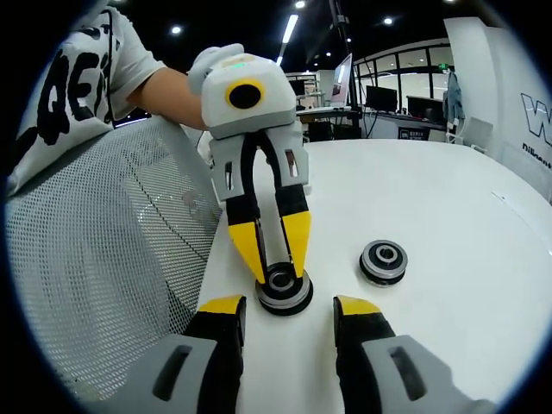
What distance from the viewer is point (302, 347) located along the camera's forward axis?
0.101 m

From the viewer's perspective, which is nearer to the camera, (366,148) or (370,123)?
(366,148)

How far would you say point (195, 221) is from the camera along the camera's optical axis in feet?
0.756

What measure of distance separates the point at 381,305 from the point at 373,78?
411.2 cm

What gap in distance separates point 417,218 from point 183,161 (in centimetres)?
34.9

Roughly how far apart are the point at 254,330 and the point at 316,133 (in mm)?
2982

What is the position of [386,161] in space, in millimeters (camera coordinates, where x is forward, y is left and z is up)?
(384, -249, 123)

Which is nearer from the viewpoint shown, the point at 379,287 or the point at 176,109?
the point at 379,287

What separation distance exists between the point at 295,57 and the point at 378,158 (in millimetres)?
4020

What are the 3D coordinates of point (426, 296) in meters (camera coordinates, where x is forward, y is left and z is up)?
(0.108, -0.121, -0.071)

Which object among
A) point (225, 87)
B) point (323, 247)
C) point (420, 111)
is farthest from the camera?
point (420, 111)

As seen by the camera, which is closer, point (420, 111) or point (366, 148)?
point (366, 148)

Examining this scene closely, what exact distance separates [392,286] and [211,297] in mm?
159

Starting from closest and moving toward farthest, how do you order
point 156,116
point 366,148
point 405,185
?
point 156,116
point 405,185
point 366,148

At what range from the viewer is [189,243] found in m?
0.202

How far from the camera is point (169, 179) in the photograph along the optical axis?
21.1cm

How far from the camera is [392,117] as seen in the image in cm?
144.3

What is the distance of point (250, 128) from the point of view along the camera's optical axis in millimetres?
143

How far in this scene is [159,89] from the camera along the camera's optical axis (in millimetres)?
202

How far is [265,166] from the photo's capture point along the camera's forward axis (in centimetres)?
42.9

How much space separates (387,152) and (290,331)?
1.684 feet

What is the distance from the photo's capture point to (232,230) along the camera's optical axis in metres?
0.131

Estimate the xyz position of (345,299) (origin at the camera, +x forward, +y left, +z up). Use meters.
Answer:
(0.094, -0.036, -0.051)
